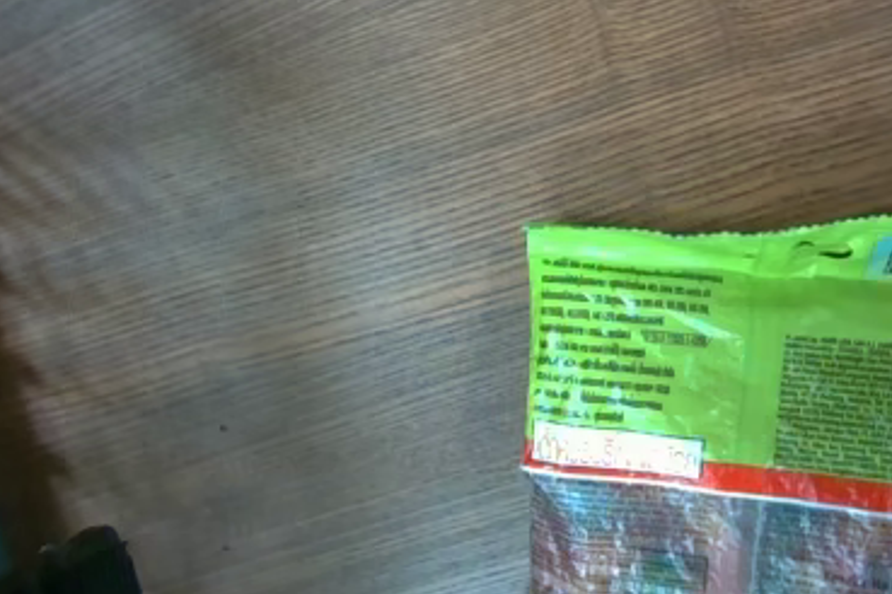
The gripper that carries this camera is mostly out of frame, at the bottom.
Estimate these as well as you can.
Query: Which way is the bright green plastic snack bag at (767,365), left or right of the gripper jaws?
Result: Right
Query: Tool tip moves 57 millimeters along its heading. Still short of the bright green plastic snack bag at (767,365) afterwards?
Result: Yes
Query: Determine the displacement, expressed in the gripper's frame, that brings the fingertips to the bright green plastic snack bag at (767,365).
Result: 67 millimeters to the right, then 44 millimeters down, then 118 millimeters forward
